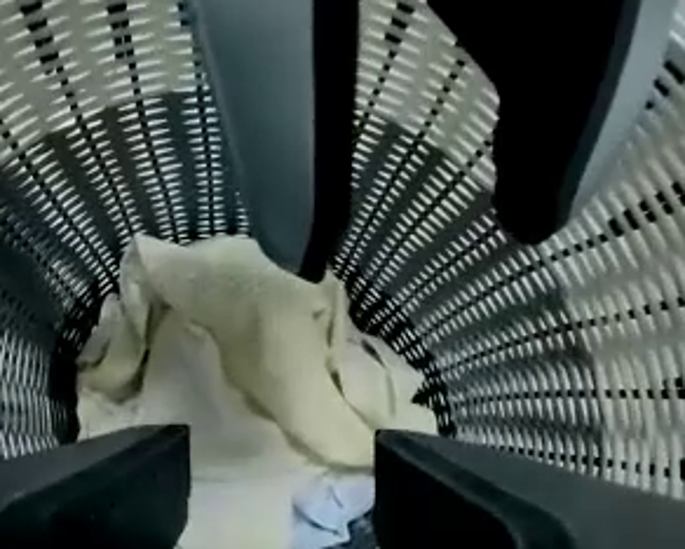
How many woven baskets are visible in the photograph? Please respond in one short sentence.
There is one woven basket visible.
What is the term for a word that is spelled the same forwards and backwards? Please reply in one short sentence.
Such a word is called a palindrome.
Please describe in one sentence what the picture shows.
The picture shows the inside of a woven basket holding crumpled pale fabric, with dark gripper parts extending into view from the top and bottom edges.
More than 10 cm between the camera and the spot at (191, 99)? Write 1 for yes and 0 for no.
1
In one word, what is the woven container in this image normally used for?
Storage
